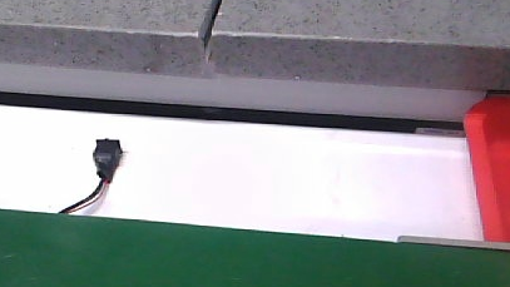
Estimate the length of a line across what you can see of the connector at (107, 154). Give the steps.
Physical size ≈ 3.4 cm
Edges: (100, 177), (112, 139)
Apparent size = √((112 − 100)² + (177 − 139)²) = 40 px
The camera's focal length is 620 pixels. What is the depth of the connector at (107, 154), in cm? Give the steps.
Distance from the camera = focal length × physical size ÷ apparent size = 620 × 3.4 ÷ 40 = 52.7 cm
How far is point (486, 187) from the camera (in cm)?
43.4
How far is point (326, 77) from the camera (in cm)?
48.4
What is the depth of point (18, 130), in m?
0.558
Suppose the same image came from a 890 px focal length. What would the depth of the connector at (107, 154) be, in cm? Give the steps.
Distance from the camera = focal length × physical size ÷ apparent size = 890 × 3.4 ÷ 40 = 75.7 cm
